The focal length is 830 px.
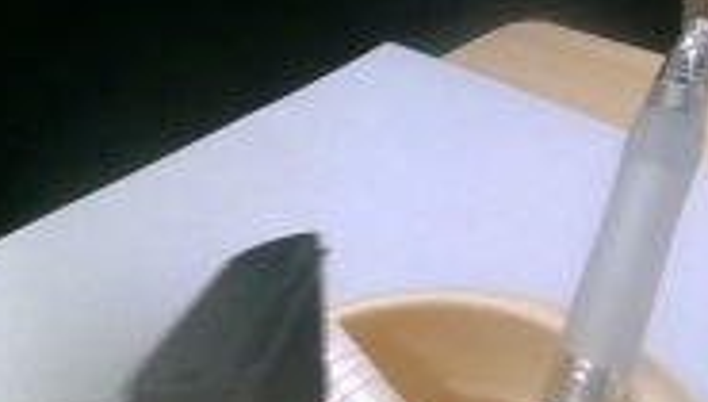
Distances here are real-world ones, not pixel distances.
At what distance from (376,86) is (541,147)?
0.123 metres

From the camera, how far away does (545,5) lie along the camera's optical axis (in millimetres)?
1083

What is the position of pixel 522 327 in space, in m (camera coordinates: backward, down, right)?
(-0.138, 0.021, 0.029)

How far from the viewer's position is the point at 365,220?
0.348 metres

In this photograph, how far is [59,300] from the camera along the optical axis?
14.22 inches

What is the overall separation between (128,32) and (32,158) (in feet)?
0.446

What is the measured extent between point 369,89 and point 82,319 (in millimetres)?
191

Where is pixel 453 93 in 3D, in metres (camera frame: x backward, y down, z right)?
(-0.426, -0.054, 0.052)

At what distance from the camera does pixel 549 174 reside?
342mm

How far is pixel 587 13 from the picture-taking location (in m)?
1.138

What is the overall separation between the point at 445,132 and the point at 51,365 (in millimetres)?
193

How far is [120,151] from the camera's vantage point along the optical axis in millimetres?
800

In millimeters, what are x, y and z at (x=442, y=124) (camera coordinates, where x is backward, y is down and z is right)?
(-401, -36, 44)

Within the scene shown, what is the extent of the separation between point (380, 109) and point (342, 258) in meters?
0.123

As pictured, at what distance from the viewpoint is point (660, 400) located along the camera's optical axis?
0.375ft

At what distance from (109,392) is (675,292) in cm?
19.8

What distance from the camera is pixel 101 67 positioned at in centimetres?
76.9

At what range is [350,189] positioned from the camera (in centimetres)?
37.3
